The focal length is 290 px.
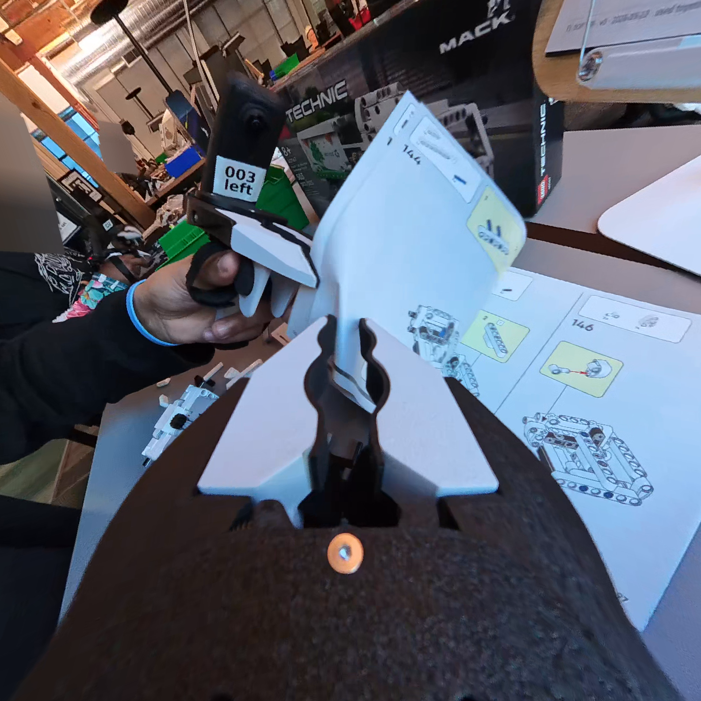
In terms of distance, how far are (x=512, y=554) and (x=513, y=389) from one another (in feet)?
0.57

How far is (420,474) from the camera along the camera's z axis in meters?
0.07

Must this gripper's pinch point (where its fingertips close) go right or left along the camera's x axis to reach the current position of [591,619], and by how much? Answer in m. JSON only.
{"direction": "right", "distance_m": 0.038}

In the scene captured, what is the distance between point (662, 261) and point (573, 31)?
0.537 ft

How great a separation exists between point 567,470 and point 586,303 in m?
0.12

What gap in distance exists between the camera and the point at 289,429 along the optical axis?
77mm

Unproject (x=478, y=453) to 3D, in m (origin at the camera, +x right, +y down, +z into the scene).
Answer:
(0.031, 0.025, 0.071)

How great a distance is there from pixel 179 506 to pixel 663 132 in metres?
0.48

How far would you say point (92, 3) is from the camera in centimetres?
483.3

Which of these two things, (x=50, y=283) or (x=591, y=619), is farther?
(x=50, y=283)

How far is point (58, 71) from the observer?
186.97 inches

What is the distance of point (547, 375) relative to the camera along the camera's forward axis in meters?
0.20

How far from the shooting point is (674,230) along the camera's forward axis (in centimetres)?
22.2

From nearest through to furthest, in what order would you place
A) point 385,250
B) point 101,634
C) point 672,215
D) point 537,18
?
point 101,634, point 385,250, point 537,18, point 672,215

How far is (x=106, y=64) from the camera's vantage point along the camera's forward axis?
4865 millimetres

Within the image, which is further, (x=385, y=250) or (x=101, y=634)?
(x=385, y=250)

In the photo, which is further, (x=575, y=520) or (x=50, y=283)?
(x=50, y=283)

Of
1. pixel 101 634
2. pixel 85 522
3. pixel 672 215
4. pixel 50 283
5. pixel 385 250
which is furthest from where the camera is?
pixel 50 283

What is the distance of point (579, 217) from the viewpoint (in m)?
0.28

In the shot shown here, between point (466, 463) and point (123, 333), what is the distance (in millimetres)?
322

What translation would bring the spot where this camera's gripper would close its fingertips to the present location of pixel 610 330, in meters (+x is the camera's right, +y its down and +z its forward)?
(0.177, 0.001, 0.047)

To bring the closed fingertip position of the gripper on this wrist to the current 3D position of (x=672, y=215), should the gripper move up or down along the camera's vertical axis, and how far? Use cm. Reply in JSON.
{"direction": "up", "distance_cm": 9.0}

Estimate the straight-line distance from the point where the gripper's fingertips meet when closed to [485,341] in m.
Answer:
0.13

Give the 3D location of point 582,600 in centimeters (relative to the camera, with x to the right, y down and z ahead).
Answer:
(3.7, 4.0, 4.7)

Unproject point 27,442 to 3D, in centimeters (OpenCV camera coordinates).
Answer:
(-35.7, 10.2, 32.6)

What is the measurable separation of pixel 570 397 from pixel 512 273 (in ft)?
0.37

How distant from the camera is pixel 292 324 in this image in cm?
17.2
